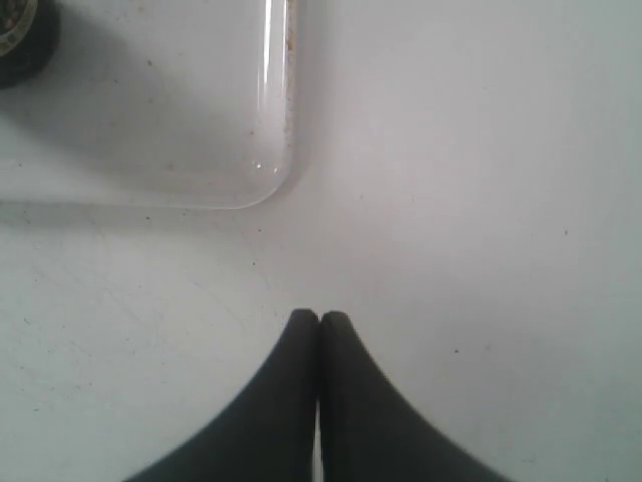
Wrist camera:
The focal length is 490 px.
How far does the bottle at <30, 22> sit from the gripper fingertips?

0.189 meters

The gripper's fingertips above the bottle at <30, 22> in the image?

no

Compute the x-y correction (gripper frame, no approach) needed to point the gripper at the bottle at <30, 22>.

left 0.119 meters / up 0.076 meters

